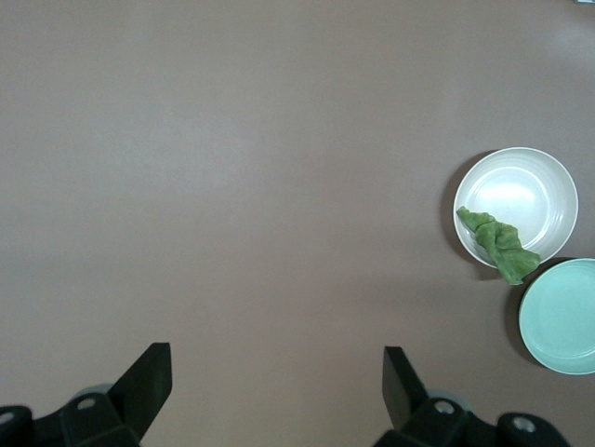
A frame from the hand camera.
The range from the camera to the point at column 246, row 310 is sixty-three centimetres.
The depth of the point at column 410, row 156 is fifty-nine centimetres.
The point at column 111, row 423 is at a depth of nine centimetres.
The camera sees the point at column 278, row 68 at a depth of fifty-eight centimetres.
In this image, the depth of the point at column 144, row 57 is roughly fifty-nine centimetres.
